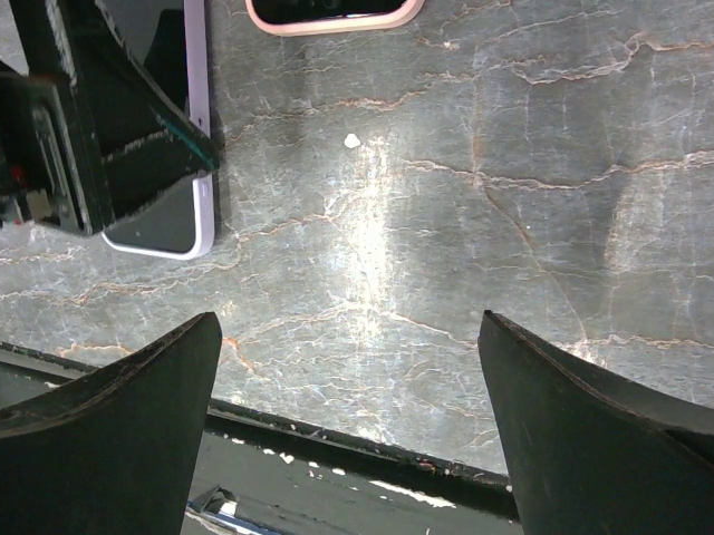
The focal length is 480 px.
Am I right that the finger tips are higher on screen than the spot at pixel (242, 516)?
Yes.
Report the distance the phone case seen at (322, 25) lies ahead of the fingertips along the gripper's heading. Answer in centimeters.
Roughly 11.5 cm.
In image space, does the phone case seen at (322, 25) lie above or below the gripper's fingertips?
The phone case seen at (322, 25) appears above the gripper's fingertips in the image.
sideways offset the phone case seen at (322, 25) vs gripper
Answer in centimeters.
About 1.0 cm to the left.
